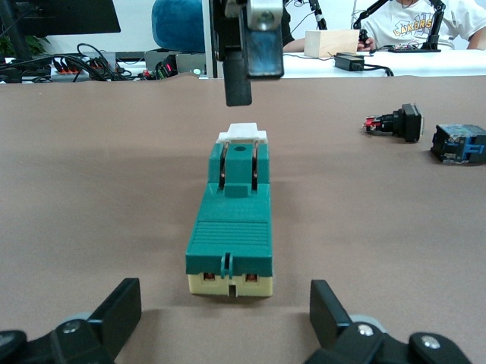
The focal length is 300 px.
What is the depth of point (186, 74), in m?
0.76
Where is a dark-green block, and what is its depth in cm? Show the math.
Pixel: (231, 220)
Edge pixels: (199, 210), (271, 210)
Size in pixels = 271 - 199 = 72 px
True size ~ 4.3 cm
Distance = focal length * true size / size in pixels = 300 * 4.3 / 72 = 17.9 cm
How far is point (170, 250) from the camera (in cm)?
18.9
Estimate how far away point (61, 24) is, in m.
0.89
